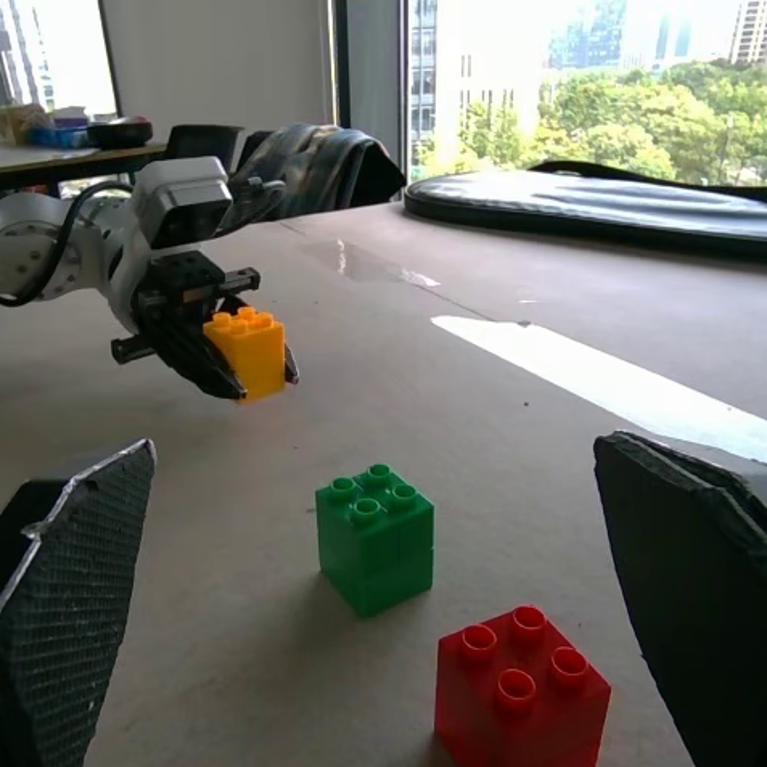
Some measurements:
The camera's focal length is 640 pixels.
Side to side, the width of the green cube near (373, 536) is about 1.7 inches.
Relative to the camera, the green cube near (373, 536) sits at a depth of 8.4 inches.
Looking at the held yellow cube near (248, 349) and the red cube near (518, 692), what sits nearer the lens is the red cube.
